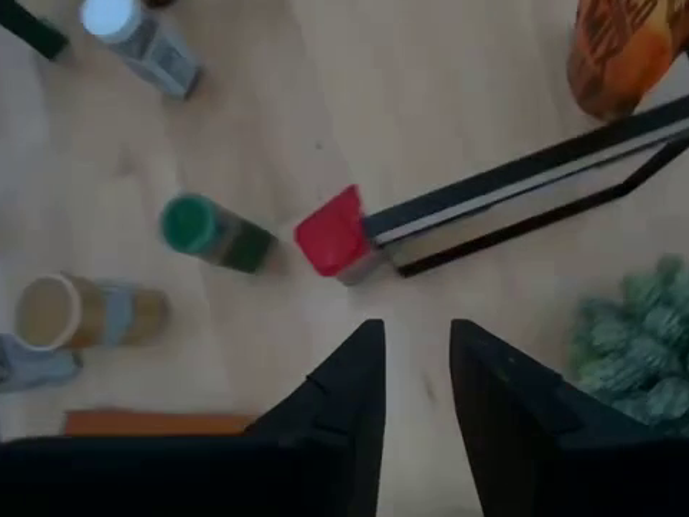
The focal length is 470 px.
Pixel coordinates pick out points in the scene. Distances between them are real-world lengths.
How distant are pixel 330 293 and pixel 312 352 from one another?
5.4 cm

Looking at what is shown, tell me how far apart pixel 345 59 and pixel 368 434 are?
0.29 metres

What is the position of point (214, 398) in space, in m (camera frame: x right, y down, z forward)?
(-0.117, 0.127, 0.428)

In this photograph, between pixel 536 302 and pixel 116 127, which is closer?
pixel 536 302

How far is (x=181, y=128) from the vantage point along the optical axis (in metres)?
0.48

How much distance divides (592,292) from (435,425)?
169 millimetres

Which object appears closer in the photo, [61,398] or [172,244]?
[172,244]

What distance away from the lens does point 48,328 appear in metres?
0.35

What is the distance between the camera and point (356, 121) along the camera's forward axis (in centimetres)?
30.4

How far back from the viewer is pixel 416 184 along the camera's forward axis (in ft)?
0.94

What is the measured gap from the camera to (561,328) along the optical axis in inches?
14.53

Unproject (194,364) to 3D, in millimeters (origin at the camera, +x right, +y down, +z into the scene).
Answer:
(-138, 97, 438)

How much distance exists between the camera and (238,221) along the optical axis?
367mm

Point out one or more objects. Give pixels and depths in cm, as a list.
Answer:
- red box [330, 231]: 34.1 cm

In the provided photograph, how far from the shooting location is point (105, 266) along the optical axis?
476mm

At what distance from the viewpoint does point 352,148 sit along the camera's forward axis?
0.30m

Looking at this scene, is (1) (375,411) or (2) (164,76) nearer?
(1) (375,411)

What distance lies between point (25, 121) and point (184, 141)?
0.647ft
